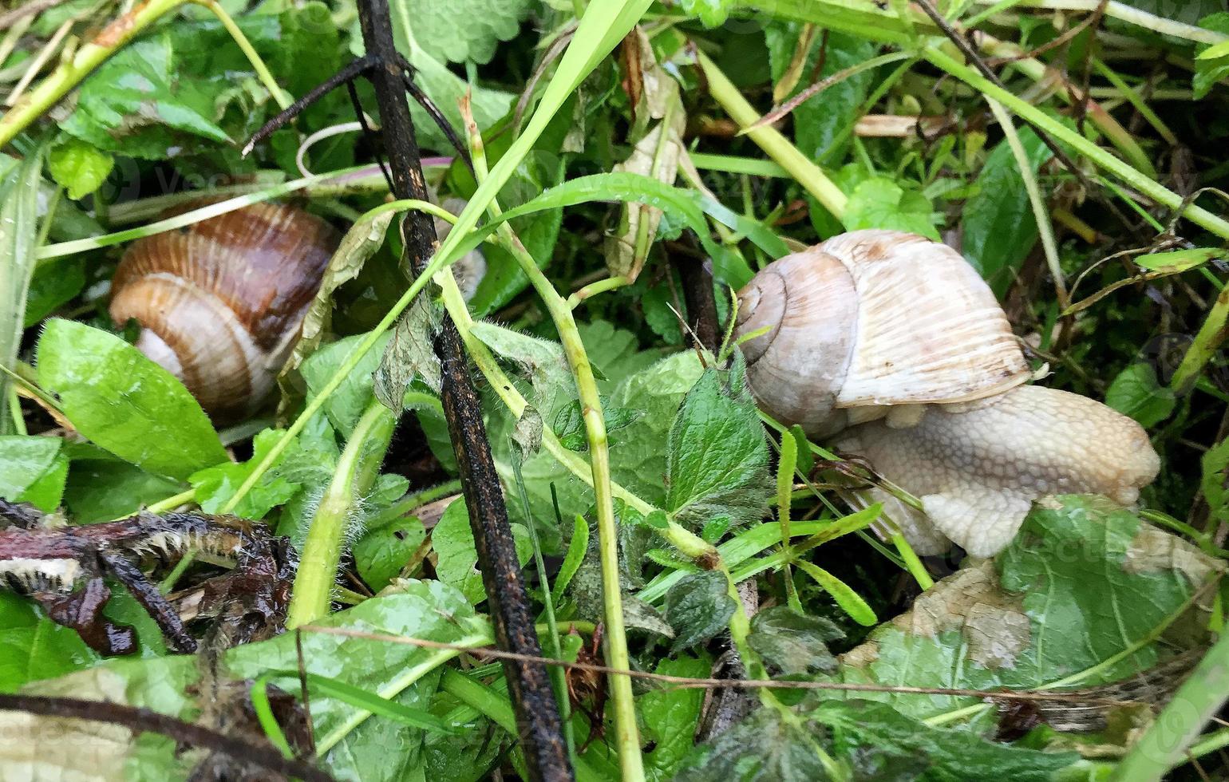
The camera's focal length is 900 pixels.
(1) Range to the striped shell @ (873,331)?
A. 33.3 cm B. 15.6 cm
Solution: B. 15.6 cm
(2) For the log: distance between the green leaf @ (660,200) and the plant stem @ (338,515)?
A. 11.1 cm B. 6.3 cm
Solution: B. 6.3 cm
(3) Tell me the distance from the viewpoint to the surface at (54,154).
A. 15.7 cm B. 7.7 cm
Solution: A. 15.7 cm
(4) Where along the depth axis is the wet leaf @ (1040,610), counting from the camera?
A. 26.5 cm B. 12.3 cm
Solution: B. 12.3 cm
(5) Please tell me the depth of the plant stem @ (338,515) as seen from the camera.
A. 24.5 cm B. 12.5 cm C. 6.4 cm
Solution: B. 12.5 cm
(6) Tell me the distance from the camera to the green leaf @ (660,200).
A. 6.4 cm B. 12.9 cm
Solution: B. 12.9 cm
